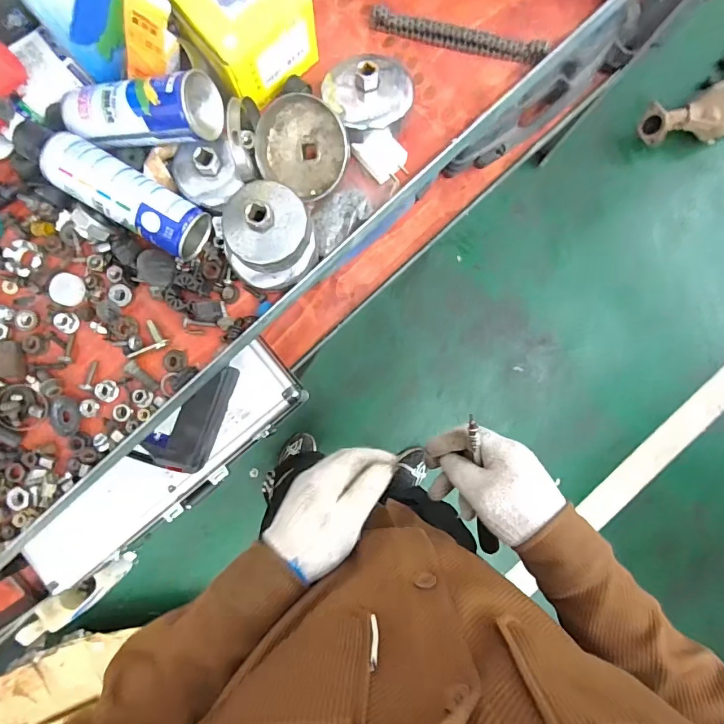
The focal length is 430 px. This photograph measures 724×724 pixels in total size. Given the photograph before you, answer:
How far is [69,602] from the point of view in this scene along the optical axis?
128.3 centimetres

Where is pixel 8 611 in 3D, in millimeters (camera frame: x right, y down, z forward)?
(-720, 511, 854)

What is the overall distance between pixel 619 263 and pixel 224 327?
1434 millimetres

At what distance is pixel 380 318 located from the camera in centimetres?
145.0

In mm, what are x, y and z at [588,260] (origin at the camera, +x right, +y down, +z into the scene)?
(754, -334, 1434)

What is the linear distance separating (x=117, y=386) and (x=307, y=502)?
0.776 feet

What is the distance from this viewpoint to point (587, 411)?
141.6 cm

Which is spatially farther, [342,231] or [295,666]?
[342,231]

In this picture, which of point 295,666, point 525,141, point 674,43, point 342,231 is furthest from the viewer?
point 674,43

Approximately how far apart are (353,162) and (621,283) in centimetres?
130.4

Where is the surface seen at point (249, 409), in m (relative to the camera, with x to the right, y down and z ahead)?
(-0.212, 0.091, 0.806)

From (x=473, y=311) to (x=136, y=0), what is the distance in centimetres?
122.5

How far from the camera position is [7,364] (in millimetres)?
430

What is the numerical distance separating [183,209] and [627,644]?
0.53m

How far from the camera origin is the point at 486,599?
1.020ft

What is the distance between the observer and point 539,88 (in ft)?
3.04

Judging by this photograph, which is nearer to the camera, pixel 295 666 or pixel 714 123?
pixel 295 666

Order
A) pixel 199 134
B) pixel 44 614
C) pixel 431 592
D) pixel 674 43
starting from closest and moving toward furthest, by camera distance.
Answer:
pixel 431 592 < pixel 199 134 < pixel 44 614 < pixel 674 43

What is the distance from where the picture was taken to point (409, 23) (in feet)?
1.52

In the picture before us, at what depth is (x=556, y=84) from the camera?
93.4 centimetres

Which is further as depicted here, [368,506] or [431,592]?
[368,506]

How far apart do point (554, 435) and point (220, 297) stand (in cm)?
126.3

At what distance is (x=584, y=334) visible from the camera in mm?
1412
